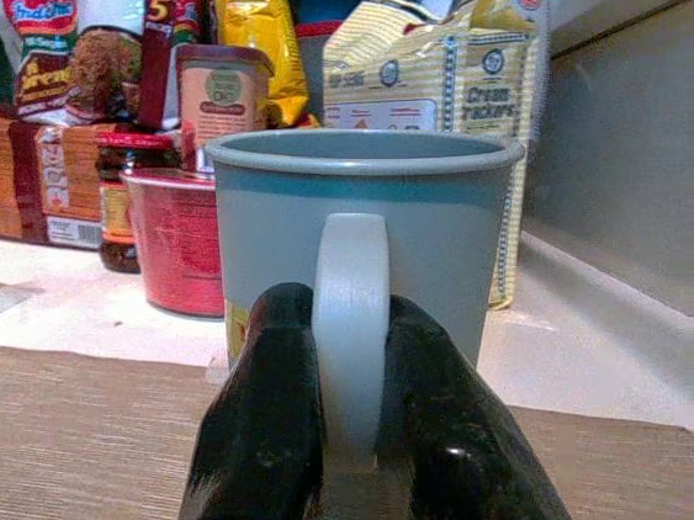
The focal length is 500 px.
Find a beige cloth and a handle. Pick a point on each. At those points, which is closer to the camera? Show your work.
Beige cloth: pixel (48, 459), depth ≈ 16.6 cm
Handle: pixel (353, 263), depth ≈ 8.5 cm
Compare the depths: 8.5 < 16.6
Closer: handle
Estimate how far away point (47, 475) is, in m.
0.159
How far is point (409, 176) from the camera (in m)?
0.100
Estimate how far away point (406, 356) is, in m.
0.071
